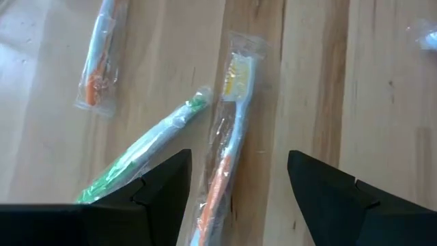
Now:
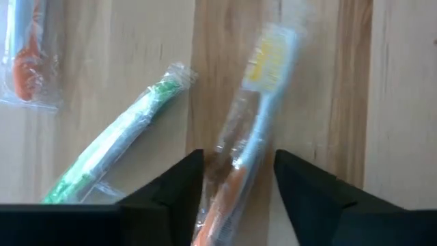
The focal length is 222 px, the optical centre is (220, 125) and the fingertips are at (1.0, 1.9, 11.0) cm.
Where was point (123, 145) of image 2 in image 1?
[163, 141]
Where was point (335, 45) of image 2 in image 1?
[319, 81]
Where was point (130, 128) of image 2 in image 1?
[168, 130]
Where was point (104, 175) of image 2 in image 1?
[148, 163]
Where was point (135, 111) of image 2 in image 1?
[174, 118]
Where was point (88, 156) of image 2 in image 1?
[135, 149]
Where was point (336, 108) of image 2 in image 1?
[319, 125]
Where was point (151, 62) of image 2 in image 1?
[186, 84]
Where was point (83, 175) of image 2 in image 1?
[131, 163]
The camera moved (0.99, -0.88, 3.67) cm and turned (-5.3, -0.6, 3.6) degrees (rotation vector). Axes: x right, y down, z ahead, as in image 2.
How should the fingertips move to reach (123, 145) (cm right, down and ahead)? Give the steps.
Match in image 1: (163, 141)
Lens distortion: small
With the camera's turn undone = (163, 141) rotated by (5.3, 0.6, -3.6) degrees = (166, 124)
Parallax in x = 166 - 123 = 43 px
Pixels from centre = 166 - 220 = -54 px
Depth = (focal length × move right - pixels from centre × move ahead) / parallax = (222 × 0.99 - (-54) × 3.67) / 43 = (219.78 - (-198.18)) / 43 = 417.96 / 43 = 9.7 cm
Right of the camera = (x - centre x) × depth / focal length = (123 - 220) × 9.7 / 222 = -4.2 cm
Down from the camera = (y - centre y) × depth / focal length = (145 - 125) × 9.7 / 222 = 0.9 cm
From the fingertips = (right, down, depth) - fingertips = (-4.2, 0.9, 9.7) - (1.0, 1.9, 11.0) = (-5.2, -1.0, -1.3) cm
Would the fingertips close on that exact spot? no
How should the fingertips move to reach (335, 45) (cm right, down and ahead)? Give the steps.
Match in image 1: (319, 81)
Lens distortion: small
With the camera's turn undone = (319, 81) rotated by (5.3, 0.6, -3.6) degrees = (321, 52)
Parallax in x = 321 - 335 = -14 px
Pixels from centre = 321 - 220 = 101 px
Depth = (focal length × move right - pixels from centre × move ahead) / parallax = (222 × 0.99 - 101 × 3.67) / (-14) = (219.78 - 370.67) / (-14) = -150.89 / (-14) = 10.8 cm
Right of the camera = (x - centre x) × depth / focal length = (335 - 220) × 10.8 / 222 = 5.6 cm
Down from the camera = (y - centre y) × depth / focal length = (45 - 125) × 10.8 / 222 = -3.9 cm
From the fingertips = (right, down, depth) - fingertips = (5.6, -3.9, 10.8) - (1.0, 1.9, 11.0) = (4.6, -5.8, -0.2) cm
Would the fingertips close on that exact spot? no
